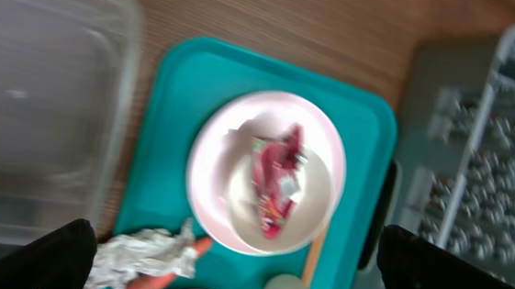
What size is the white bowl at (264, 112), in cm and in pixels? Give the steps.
Actual size ≈ 17.1 cm
Edges: (266, 92), (266, 254)
Size in the image = 254 - 92 = 162 px
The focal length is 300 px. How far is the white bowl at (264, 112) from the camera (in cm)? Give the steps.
Depth = focal length * actual size / size in the image = 300 * 17.1 / 162 = 31.7 cm
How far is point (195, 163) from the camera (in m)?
0.311
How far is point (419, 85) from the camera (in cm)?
37.7
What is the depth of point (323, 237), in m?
0.380
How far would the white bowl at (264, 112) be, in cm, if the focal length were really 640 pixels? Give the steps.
Depth = focal length * actual size / size in the image = 640 * 17.1 / 162 = 67.6 cm
